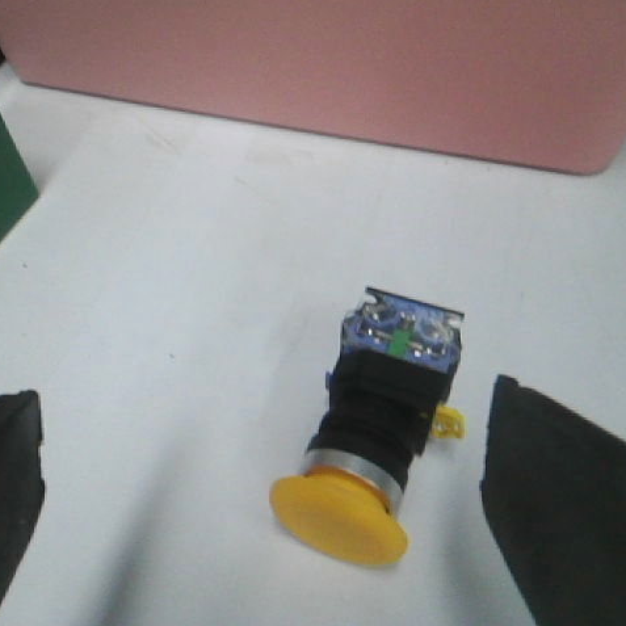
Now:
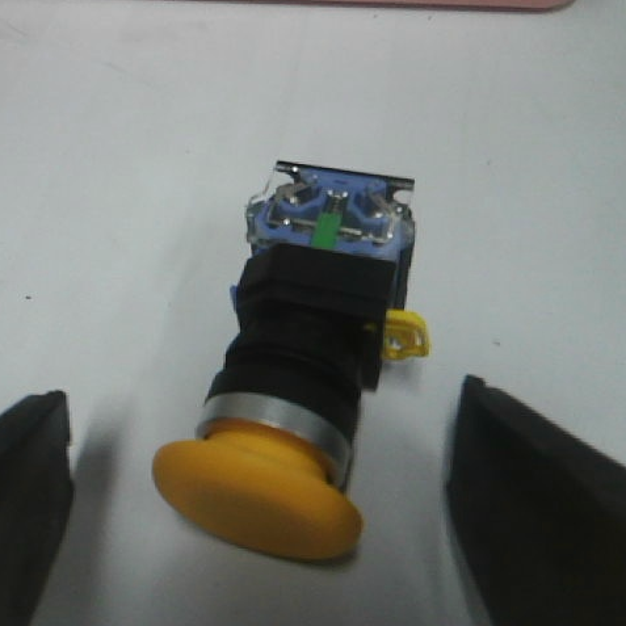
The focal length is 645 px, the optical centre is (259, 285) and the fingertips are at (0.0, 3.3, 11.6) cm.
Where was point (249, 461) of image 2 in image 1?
[335, 495]
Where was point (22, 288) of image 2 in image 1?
[167, 347]
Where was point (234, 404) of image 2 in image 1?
[328, 457]
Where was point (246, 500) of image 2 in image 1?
[331, 519]
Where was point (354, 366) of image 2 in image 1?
[410, 440]
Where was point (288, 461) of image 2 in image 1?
[361, 498]
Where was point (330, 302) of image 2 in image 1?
[397, 395]
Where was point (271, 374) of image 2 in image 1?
[353, 439]
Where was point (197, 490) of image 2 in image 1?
[297, 510]
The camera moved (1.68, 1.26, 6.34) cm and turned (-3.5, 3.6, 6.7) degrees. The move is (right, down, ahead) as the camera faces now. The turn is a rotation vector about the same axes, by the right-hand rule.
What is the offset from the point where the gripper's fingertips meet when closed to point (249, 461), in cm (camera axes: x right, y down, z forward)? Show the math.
Same point in image 1: (335, 495)
Lens distortion: small
Corrected for the turn = (335, 495) rotated by (3.5, -3.6, -6.7) degrees = (314, 443)
Disparity in x = 314 - 249 = 65 px
Pixels from centre = 314 - 259 = 55 px
Depth = (focal length · move right - pixels from centre · move ahead) / disparity = (645 · 1.68 - 55 · 6.34) / 65 = (1083.6 - 348.7) / 65 = 734.9 / 65 = 11.3 cm
Right of the camera = (x - centre x) · depth / focal length = (249 - 259) · 11.3 / 645 = -0.2 cm
Down from the camera = (y - centre y) · depth / focal length = (461 - 285) · 11.3 / 645 = 3.1 cm
Offset = (right, down, depth) - fingertips = (-0.2, 3.1, 11.3) - (0.0, 3.3, 11.6) = (-0.2, -0.2, -0.3) cm
If I closed now, would that point be between the fingertips? yes
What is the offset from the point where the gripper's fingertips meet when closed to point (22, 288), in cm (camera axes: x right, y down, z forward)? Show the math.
Same point in image 1: (167, 347)
Lens distortion: small
Corrected for the turn = (167, 347) rotated by (3.5, -3.6, -6.7) degrees = (131, 321)
Disparity in x = 131 - 22 = 109 px
Pixels from centre = 131 - 259 = -128 px
Depth = (focal length · move right - pixels from centre · move ahead) / disparity = (645 · 1.68 - (-128) · 6.34) / 109 = (1083.6 - (-811.52)) / 109 = 1895.12 / 109 = 17.4 cm
Right of the camera = (x - centre x) · depth / focal length = (22 - 259) · 17.4 / 645 = -6.4 cm
Down from the camera = (y - centre y) · depth / focal length = (288 - 285) · 17.4 / 645 = 0.1 cm
Offset = (right, down, depth) - fingertips = (-6.4, 0.1, 17.4) - (0.0, 3.3, 11.6) = (-6.4, -3.2, 5.8) cm
If I closed now, would that point be between the fingertips? no
